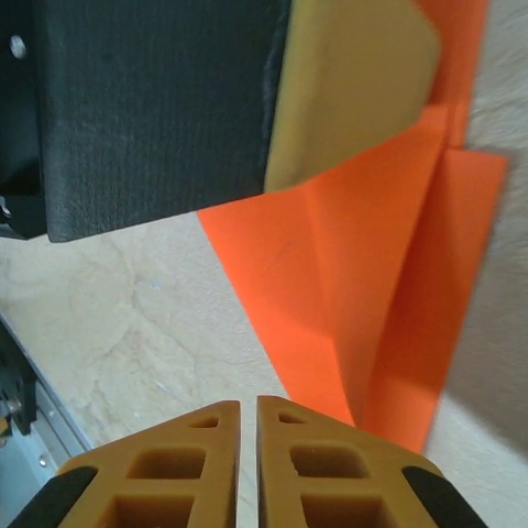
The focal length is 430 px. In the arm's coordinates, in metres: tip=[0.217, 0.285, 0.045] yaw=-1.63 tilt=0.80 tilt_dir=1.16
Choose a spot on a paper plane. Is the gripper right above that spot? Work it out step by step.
Paper plane: at (382, 298)
Going straight down, the gripper lands at: (340, 365)
Error right in the image ≈ 0.012 m
Error up in the image ≈ 0.022 m
Image right, in the arm's axes = (cos(yaw), sin(yaw)) = (cos(-1.63), sin(-1.63)) = (-0.059, -0.998)
Image up, in the arm's axes = (-sin(yaw), cos(yaw)) = (0.998, -0.059)
Move = error right × image right + error up × image up = 0.012 × (-0.059, -0.998) + 0.022 × (0.998, -0.059) = (0.021, -0.013) m
Goal = tip + move = (0.217, 0.285) + (0.021, -0.013) = (0.238, 0.272) m
Length of the move = √(0.021² + (-0.013)²) = 0.025 m
Lined up (within 0.02 m)? 0.025 ≥ 0.02, so no
